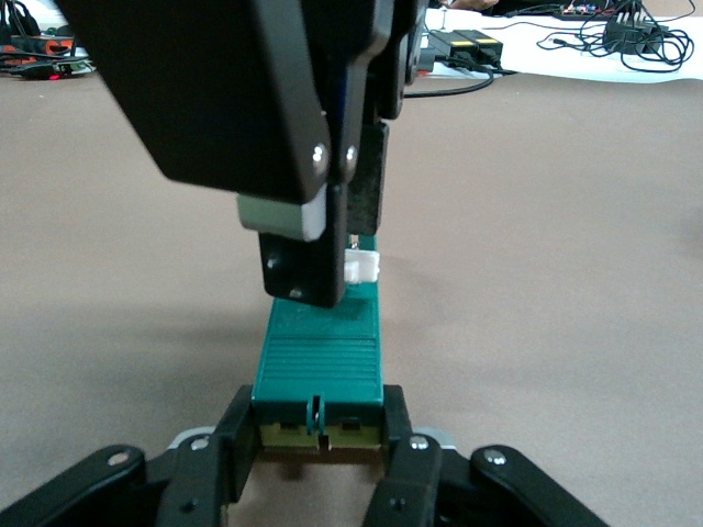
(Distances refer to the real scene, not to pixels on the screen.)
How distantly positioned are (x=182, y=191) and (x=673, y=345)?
31.1 centimetres

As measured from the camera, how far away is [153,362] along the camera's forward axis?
0.611ft

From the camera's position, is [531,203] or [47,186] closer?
[531,203]

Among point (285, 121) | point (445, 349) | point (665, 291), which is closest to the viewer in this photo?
point (285, 121)

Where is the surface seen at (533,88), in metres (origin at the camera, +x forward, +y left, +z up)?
(0.526, -0.222, 0.224)

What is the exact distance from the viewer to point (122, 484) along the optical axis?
4.05 inches

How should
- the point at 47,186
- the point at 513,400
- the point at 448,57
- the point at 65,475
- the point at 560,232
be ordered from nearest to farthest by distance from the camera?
1. the point at 65,475
2. the point at 513,400
3. the point at 560,232
4. the point at 47,186
5. the point at 448,57

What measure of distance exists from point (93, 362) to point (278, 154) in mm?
157

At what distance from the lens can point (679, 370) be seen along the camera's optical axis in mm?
182

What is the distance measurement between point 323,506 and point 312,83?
0.127m

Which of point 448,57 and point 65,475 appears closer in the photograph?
point 65,475

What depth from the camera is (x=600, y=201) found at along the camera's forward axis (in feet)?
0.982

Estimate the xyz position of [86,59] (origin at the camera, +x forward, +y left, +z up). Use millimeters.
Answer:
(572, 364, 283)

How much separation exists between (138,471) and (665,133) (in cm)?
49.5

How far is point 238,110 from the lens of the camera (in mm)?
78

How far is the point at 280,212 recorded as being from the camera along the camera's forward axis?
4.08 inches

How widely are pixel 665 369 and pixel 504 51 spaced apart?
0.670 metres

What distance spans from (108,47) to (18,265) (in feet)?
0.747

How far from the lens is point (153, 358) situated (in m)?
0.188

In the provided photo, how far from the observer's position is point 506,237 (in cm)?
26.3

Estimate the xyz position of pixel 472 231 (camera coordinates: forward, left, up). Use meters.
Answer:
(0.270, -0.075, 0.024)

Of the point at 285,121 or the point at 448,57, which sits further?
the point at 448,57

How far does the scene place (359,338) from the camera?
0.158m
